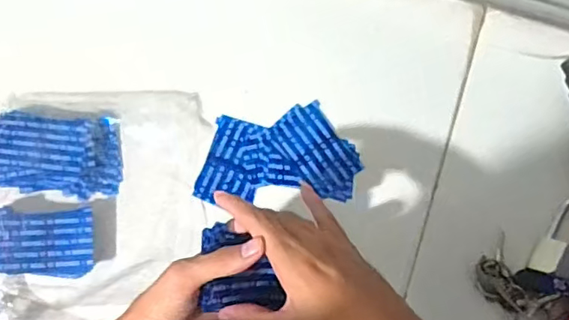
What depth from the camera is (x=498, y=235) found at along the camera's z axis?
0.533 m

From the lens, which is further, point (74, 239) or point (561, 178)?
point (561, 178)

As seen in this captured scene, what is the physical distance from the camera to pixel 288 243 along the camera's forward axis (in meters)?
0.352

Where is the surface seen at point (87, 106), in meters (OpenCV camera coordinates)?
(-0.192, -0.051, 0.530)

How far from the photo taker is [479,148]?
55.7 centimetres

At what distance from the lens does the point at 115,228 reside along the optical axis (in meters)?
0.507

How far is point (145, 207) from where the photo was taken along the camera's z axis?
1.676 ft

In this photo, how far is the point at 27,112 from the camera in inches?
19.96

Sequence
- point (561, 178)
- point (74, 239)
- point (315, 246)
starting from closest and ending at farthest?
point (315, 246) < point (74, 239) < point (561, 178)

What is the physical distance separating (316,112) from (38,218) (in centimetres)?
27.7

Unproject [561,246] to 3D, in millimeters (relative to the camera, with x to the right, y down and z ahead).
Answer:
(241, 79, 520)

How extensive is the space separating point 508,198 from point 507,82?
11.4 centimetres

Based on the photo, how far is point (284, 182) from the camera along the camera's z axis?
1.744 feet

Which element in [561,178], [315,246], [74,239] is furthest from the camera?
[561,178]

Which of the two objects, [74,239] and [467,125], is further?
[467,125]

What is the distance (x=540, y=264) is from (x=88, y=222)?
1.323 feet

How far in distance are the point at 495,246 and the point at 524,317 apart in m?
0.065

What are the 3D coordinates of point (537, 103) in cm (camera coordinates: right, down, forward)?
(23.6, -5.0, 56.7)

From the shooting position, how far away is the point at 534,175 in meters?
0.551

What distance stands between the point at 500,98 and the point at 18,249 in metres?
0.468

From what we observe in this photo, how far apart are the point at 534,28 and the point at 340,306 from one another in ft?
1.334

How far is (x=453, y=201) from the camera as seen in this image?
0.542 meters
